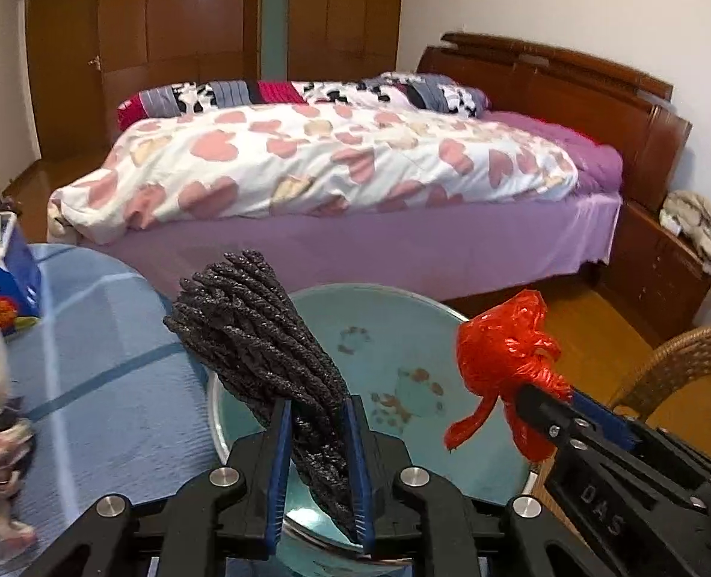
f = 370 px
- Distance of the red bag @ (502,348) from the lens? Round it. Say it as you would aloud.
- Seventeen centimetres
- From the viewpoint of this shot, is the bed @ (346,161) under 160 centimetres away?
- Yes
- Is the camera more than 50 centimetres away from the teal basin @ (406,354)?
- No
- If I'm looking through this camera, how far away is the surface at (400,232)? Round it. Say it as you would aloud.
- Eighty-seven centimetres
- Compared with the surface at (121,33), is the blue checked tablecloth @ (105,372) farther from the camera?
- No
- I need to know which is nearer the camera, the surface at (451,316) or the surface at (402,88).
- The surface at (451,316)
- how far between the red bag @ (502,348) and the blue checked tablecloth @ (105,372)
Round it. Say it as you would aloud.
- Twenty-three centimetres
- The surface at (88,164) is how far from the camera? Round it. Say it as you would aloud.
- Two hundred fifty-four centimetres
